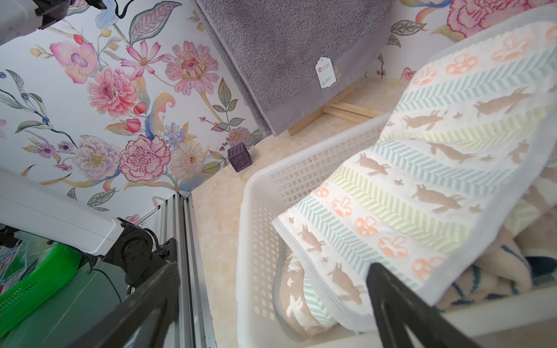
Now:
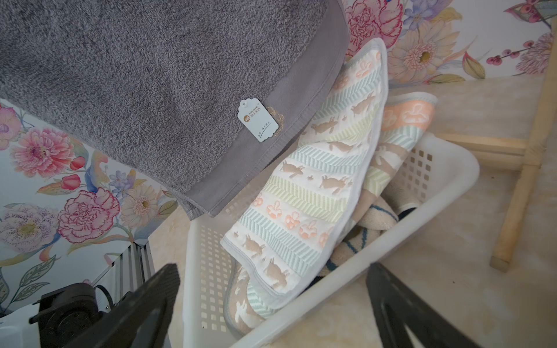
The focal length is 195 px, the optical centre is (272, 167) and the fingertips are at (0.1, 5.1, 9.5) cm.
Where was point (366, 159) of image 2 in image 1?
[516, 184]
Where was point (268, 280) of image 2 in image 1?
[334, 287]
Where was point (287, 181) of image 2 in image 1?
[364, 178]
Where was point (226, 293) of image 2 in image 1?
[275, 279]
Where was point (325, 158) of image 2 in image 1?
[423, 162]
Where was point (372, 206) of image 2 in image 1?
[502, 246]
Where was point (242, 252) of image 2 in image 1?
[297, 241]
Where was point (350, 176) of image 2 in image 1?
[473, 199]
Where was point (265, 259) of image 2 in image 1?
[328, 260]
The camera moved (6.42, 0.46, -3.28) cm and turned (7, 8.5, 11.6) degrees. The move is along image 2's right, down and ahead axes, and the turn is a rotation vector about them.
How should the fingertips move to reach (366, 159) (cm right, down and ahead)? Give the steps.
In image 1: (516, 184)
Lens distortion: small
Corrected for the turn = (516, 184) rotated by (-7, -8.5, -11.6) degrees = (455, 164)
Shift in x = 455 − 366 = 89 px
Pixels from centre = 455 − 272 = 183 px
Depth = (focal length × move right − pixels from centre × move ahead) / shift = (195 × 6.42 − 183 × (-3.28)) / 89 = (1251.9 − (-600.24)) / 89 = 1852.14 / 89 = 20.8 cm
Right of the camera = (x − centre x) × depth / focal length = (366 − 272) × 20.8 / 195 = 10.0 cm
Down from the camera = (y − centre y) × depth / focal length = (159 − 167) × 20.8 / 195 = -0.9 cm
Offset = (right, down, depth) − fingertips = (10.0, -0.9, 20.8) − (0.1, 5.1, 9.5) = (9.9, -6.0, 11.3) cm
Would closing now pinch that exact spot? no
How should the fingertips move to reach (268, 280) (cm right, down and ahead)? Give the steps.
In image 1: (334, 287)
Lens distortion: small
Corrected for the turn = (334, 287) rotated by (-7, -8.5, -11.6) degrees = (333, 303)
Shift in x = 333 − 268 = 65 px
Pixels from centre = 333 − 272 = 61 px
Depth = (focal length × move right − pixels from centre × move ahead) / shift = (195 × 6.42 − 61 × (-3.28)) / 65 = (1251.9 − (-200.08)) / 65 = 1451.98 / 65 = 22.3 cm
Right of the camera ≈ -0.4 cm
Down from the camera ≈ 12.1 cm
Offset = (right, down, depth) − fingertips = (-0.4, 12.1, 22.3) − (0.1, 5.1, 9.5) = (-0.5, 7.0, 12.8) cm
Would closing now pinch that exact spot? no
